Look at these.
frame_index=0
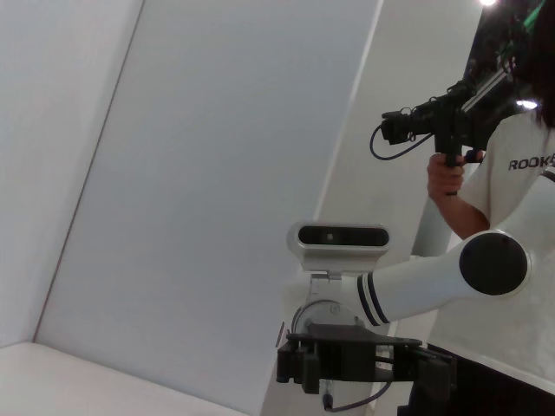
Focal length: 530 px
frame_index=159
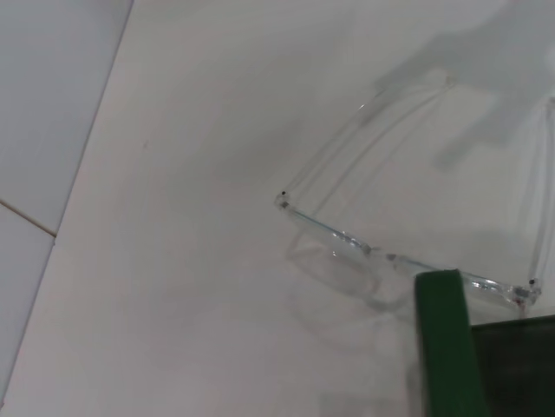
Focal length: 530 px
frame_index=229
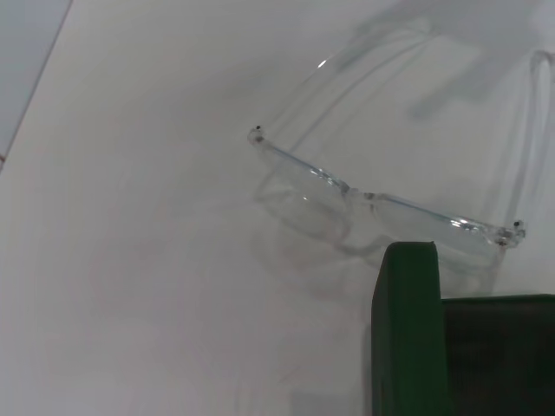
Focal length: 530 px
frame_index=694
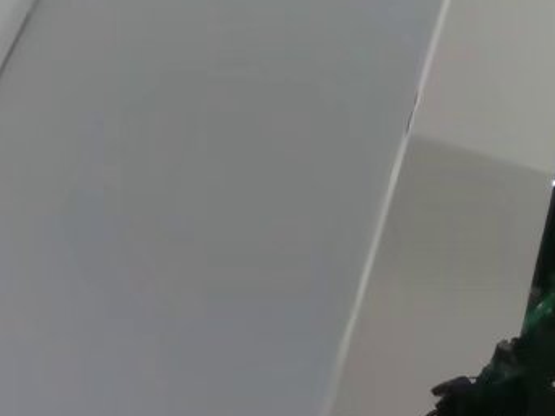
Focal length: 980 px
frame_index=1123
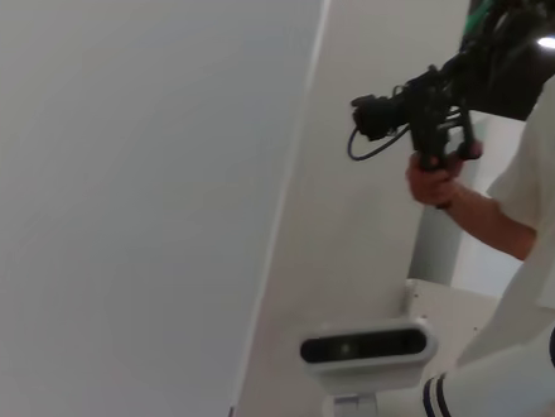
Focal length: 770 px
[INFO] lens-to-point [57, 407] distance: 792 mm
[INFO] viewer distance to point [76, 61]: 804 mm
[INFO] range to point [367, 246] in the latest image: 1900 mm
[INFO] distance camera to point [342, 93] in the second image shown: 376 mm
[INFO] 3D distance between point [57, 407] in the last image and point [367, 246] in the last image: 1203 mm
